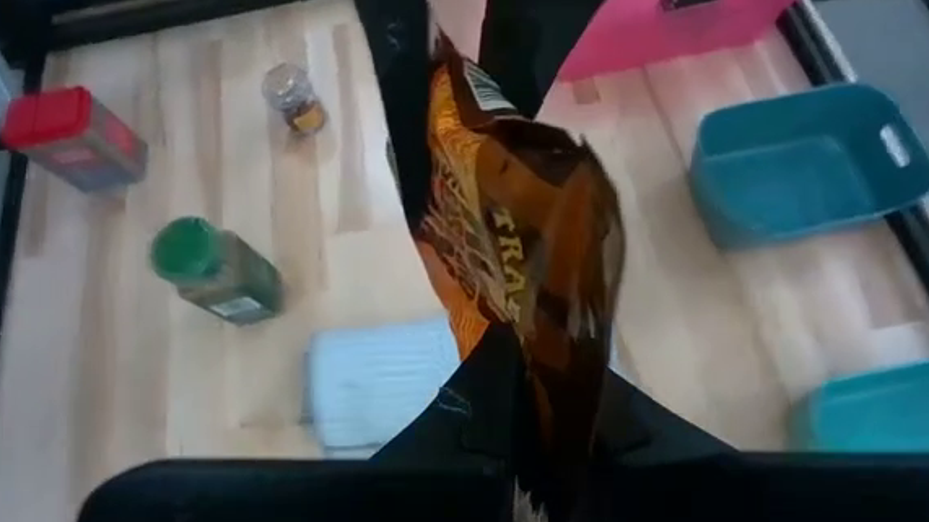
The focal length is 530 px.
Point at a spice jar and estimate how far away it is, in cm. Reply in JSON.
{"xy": [225, 278], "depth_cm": 34.8}
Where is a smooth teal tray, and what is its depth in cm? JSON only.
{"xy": [811, 158], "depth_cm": 43.9}
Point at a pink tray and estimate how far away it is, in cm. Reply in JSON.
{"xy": [636, 34], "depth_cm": 45.1}
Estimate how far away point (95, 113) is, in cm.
42.9
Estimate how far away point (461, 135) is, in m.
0.102
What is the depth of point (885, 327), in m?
0.388
